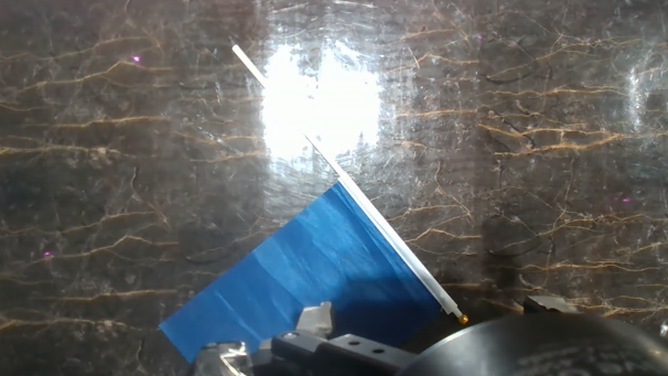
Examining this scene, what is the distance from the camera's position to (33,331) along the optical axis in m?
0.430

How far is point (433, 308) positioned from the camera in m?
0.423

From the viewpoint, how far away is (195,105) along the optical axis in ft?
1.393

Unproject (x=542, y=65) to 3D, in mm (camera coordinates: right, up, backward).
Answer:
(175, 102, -420)

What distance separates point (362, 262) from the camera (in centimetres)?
42.3

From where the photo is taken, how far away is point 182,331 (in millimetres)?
427

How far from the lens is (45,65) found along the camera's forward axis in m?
0.426

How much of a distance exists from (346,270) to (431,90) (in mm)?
168

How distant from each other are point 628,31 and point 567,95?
7.4cm

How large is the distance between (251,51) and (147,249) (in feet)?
0.624

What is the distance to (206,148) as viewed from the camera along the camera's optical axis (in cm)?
42.5

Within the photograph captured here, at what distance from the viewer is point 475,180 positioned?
421 millimetres

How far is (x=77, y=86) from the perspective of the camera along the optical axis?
0.426 metres

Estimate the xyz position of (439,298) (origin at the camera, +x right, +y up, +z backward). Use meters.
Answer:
(0.089, -0.094, -0.422)

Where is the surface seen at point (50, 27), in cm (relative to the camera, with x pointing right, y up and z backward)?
(-23.9, 13.5, -42.6)

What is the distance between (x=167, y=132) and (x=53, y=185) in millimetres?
106

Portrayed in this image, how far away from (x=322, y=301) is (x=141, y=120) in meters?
0.216

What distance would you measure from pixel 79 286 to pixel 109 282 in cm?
2.6
